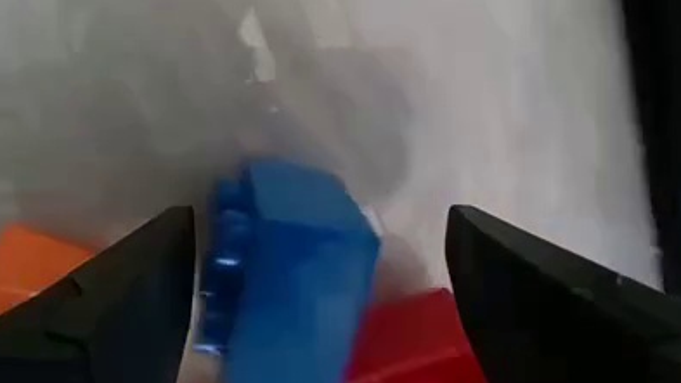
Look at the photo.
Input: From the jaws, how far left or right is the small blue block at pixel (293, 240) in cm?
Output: Left by 0.5 cm.
